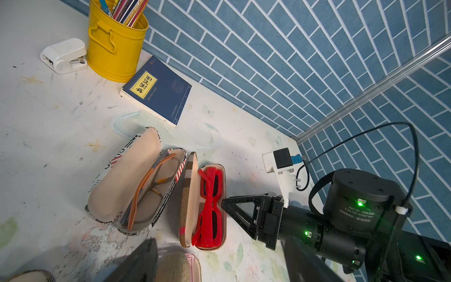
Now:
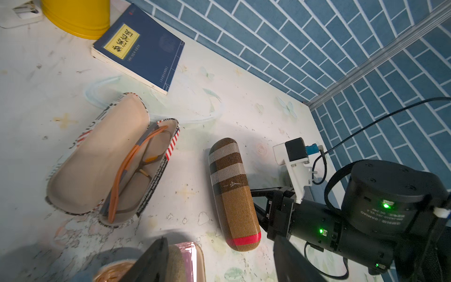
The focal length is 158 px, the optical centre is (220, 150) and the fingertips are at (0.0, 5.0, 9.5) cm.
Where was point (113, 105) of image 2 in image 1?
[138, 136]
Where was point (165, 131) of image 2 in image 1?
[174, 158]
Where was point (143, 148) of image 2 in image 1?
[155, 171]
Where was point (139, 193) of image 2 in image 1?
[152, 208]
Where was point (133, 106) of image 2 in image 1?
[150, 136]
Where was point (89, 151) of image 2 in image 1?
[116, 171]
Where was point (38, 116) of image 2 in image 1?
[77, 142]
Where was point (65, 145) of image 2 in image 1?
[100, 166]
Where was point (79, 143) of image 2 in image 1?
[113, 165]
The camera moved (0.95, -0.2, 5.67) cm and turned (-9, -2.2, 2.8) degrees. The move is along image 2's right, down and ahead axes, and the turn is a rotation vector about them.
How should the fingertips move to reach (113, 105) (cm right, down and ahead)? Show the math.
Match in image 1: (138, 136)
Lens distortion: small
With the camera's turn undone = (138, 136) rotated by (9, 2.2, -2.8) degrees = (142, 115)
Disparity in x = 142 - 113 = 29 px
Pixels from centre = 142 - 220 = -78 px
Depth = (focal length * move right - pixels from centre * move ahead) / disparity = (158 * 0.95 - (-78) * 5.67) / 29 = (150.1 - (-442.26)) / 29 = 592.36 / 29 = 20.4 cm
Right of the camera: about -13.8 cm
Down from the camera: about -5.6 cm
From the fingertips = (right, down, depth) - fingertips = (-13.8, -5.6, 20.4) - (0.0, 5.0, 9.5) = (-13.8, -10.6, 10.9) cm
Between the fingers? no
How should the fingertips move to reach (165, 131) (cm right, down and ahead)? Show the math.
Match in image 1: (174, 158)
Lens distortion: small
With the camera's turn undone = (174, 158) rotated by (9, 2.2, -2.8) degrees = (180, 135)
Disparity in x = 180 - 165 = 15 px
Pixels from centre = 180 - 220 = -40 px
Depth = (focal length * move right - pixels from centre * move ahead) / disparity = (158 * 0.95 - (-40) * 5.67) / 15 = (150.1 - (-226.8)) / 15 = 376.9 / 15 = 25.1 cm
Right of the camera = (x - centre x) * depth / focal length = (165 - 220) * 25.1 / 158 = -8.7 cm
Down from the camera = (y - centre y) * depth / focal length = (131 - 150) * 25.1 / 158 = -3.0 cm
From the fingertips = (right, down, depth) - fingertips = (-8.7, -3.0, 25.1) - (0.0, 5.0, 9.5) = (-8.7, -8.0, 15.6) cm
Between the fingers? no
